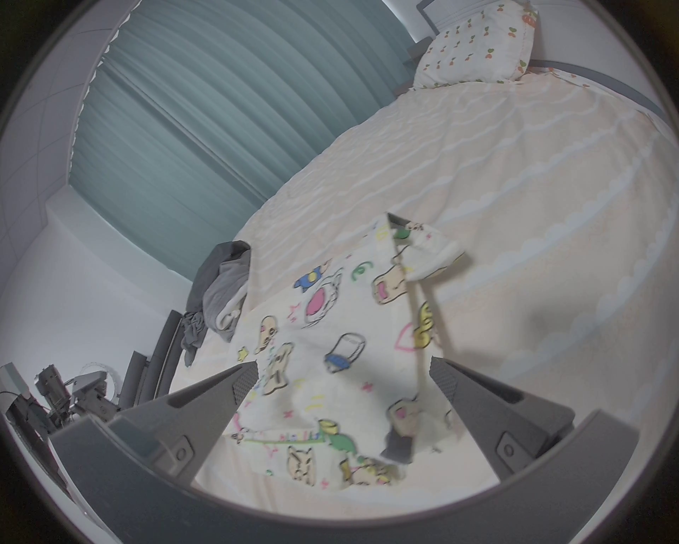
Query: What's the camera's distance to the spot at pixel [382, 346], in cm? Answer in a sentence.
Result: From the lens, the spot at pixel [382, 346] is about 12 cm away.
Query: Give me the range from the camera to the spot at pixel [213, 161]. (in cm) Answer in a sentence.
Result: The z-distance from the camera to the spot at pixel [213, 161] is 114 cm.
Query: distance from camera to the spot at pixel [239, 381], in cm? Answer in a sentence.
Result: The range from the camera to the spot at pixel [239, 381] is 7 cm.
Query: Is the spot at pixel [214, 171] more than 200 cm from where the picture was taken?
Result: No
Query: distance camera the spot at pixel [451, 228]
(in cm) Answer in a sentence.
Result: The spot at pixel [451, 228] lies at roughly 17 cm from the camera.
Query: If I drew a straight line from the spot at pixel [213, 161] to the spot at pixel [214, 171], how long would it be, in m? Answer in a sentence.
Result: A straight line from the spot at pixel [213, 161] to the spot at pixel [214, 171] would be 0.09 m long.
